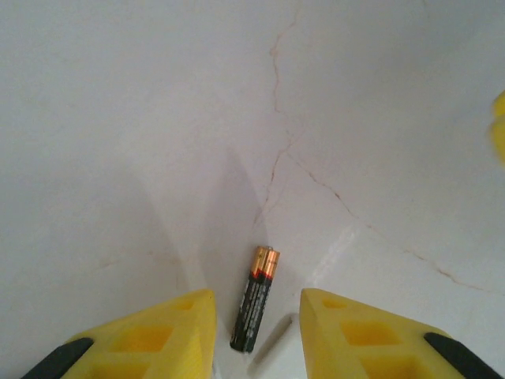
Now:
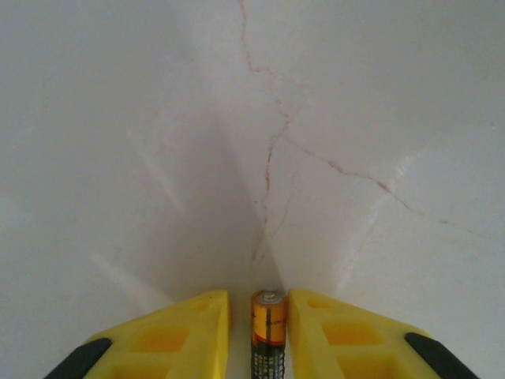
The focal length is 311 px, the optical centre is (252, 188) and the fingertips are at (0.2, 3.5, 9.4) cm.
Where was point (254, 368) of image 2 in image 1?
[250, 294]
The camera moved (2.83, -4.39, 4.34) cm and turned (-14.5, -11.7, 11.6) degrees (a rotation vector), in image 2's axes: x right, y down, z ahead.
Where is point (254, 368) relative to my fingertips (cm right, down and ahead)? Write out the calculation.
Match in image 1: (250, 294)
Lens distortion: small
Corrected for the turn = (250, 294) rotated by (14.5, 11.7, -11.6) degrees = (326, 205)
Parallax in y = 205 - 368 = -163 px
Pixels from centre = 205 - 188 = 17 px
Depth = (focal length * move down - pixels from centre * move ahead) / parallax = (311 * (-4.39) - 17 * 4.34) / (-163) = (-1365.29 - 73.78) / (-163) = -1439.07 / (-163) = 8.8 cm
Right of the camera = (x - centre x) * depth / focal length = (254 - 252) * 8.8 / 311 = 0.1 cm
Down from the camera = (y - centre y) * depth / focal length = (368 - 188) * 8.8 / 311 = 5.1 cm
Offset = (right, down, depth) - fingertips = (0.1, 5.1, 8.8) - (0.2, 3.5, 9.4) = (-0.1, 1.6, -0.6) cm
If I closed now, would that point be between the fingertips? maybe
